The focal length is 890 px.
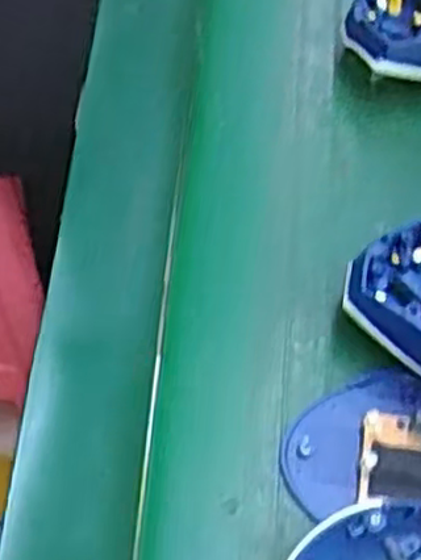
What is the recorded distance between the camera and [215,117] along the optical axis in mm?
441

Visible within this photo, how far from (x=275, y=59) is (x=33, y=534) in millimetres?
258

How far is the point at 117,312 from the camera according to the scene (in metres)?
0.37

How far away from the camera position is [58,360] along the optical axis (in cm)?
36.1

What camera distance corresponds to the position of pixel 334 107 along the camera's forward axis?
1.478 feet

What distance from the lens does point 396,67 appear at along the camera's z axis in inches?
16.79

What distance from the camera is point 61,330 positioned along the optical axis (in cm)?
37.0

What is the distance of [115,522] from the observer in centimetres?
32.1

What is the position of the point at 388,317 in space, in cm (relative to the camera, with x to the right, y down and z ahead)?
(6.9, 1.5, 35.0)

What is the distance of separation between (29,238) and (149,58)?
38.6cm

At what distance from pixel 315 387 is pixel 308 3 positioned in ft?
0.71

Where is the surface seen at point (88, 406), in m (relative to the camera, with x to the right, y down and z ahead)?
(-0.048, 0.050, 0.349)

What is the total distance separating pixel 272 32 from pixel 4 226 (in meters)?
0.41

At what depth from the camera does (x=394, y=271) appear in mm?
375

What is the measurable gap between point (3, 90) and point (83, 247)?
35.2 cm

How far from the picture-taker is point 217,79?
0.45 meters

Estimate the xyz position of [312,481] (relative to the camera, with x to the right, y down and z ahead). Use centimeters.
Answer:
(4.0, 7.9, 34.2)

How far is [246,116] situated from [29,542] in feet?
0.74
